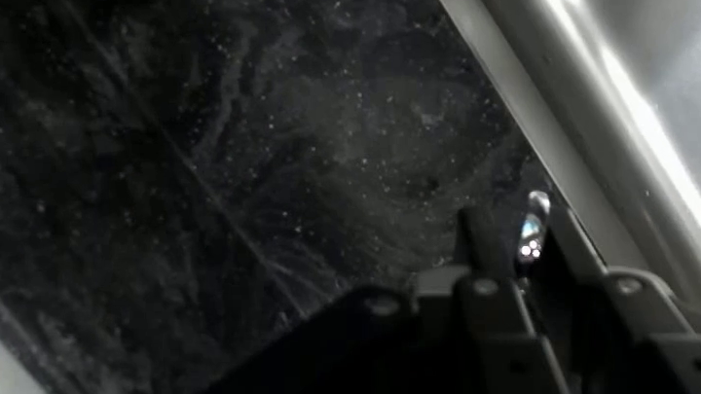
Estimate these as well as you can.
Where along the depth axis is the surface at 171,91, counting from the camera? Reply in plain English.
Its depth is about 0.274 m.

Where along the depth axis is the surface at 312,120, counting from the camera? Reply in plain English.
Its depth is about 0.264 m.

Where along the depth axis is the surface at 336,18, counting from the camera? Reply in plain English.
Its depth is about 0.246 m.

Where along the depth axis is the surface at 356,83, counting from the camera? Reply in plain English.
Its depth is about 0.254 m.

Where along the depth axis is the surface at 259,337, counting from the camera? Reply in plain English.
Its depth is about 0.276 m.

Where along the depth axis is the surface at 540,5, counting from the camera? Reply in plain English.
Its depth is about 0.329 m.

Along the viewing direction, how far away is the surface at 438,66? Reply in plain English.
About 0.244 m.

